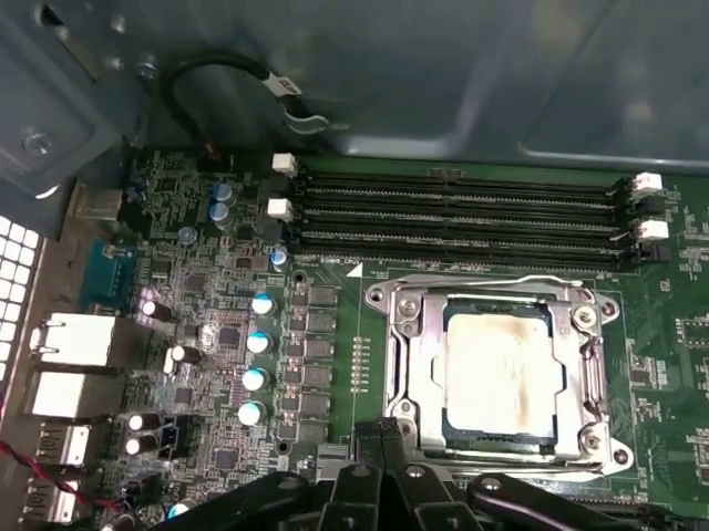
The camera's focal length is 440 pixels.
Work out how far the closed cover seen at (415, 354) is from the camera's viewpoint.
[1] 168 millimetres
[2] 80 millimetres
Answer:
1
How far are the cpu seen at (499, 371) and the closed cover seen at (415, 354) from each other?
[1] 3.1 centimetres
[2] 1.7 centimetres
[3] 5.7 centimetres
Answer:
1
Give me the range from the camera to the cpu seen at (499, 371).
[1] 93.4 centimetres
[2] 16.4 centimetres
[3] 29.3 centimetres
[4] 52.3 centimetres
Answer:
2
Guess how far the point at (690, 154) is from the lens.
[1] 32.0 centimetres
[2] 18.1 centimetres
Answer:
2
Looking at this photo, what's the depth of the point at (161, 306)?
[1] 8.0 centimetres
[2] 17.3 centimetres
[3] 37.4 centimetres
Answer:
2
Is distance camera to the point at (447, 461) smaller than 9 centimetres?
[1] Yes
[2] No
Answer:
2
